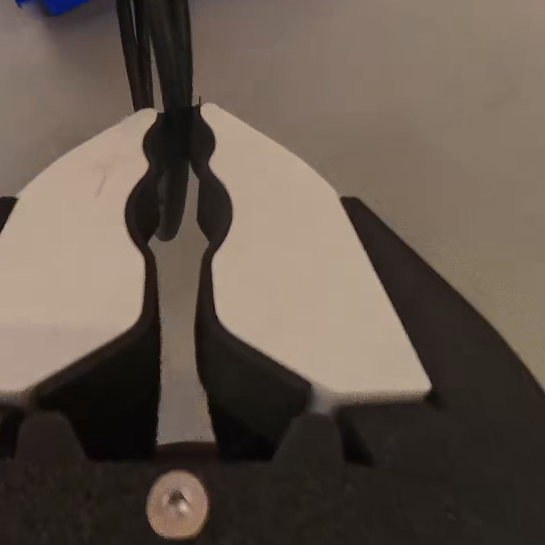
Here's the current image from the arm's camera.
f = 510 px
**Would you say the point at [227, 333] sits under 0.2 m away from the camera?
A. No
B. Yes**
B

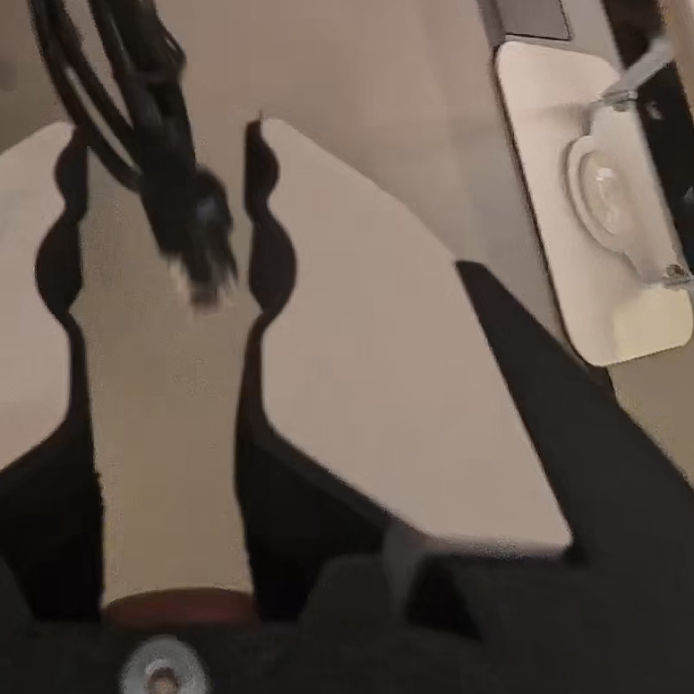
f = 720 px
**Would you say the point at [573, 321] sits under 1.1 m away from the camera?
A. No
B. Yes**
B

